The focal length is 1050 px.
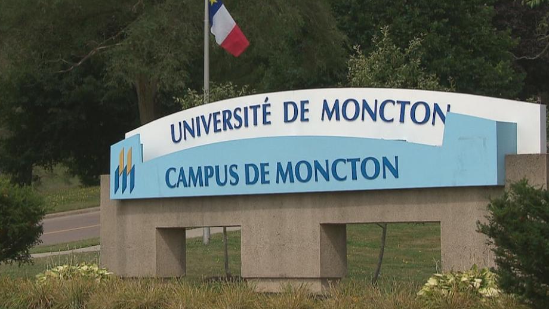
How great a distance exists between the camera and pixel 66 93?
148ft

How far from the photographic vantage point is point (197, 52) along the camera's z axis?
37939mm

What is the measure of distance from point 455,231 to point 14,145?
3664cm

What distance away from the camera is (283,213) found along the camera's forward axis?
49.9 ft

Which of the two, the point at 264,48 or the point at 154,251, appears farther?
the point at 264,48

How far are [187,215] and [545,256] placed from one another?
6.81m

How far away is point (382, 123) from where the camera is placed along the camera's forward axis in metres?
14.2

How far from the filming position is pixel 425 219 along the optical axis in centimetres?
1395

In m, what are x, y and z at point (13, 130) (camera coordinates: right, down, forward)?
(-11.98, -1.11, 47.92)

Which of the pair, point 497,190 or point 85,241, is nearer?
point 497,190

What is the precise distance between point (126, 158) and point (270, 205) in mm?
2820

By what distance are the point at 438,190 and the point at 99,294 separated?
4.75 m

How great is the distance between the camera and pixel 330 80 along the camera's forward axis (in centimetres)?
4431

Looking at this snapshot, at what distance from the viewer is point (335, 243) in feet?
49.6

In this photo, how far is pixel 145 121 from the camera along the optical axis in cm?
3813

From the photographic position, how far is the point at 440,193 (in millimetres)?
13880

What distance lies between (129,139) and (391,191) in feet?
15.7

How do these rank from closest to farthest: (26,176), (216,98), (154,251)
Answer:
1. (154,251)
2. (216,98)
3. (26,176)

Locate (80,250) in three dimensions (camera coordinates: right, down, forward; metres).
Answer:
(-4.57, 2.25, 24.65)

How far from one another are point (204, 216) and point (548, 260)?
648cm

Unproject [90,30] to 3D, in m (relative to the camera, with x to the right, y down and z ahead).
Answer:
(-6.93, -4.66, 39.38)

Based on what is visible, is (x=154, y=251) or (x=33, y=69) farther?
(x=33, y=69)

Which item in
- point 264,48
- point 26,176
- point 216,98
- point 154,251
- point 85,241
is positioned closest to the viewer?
point 154,251
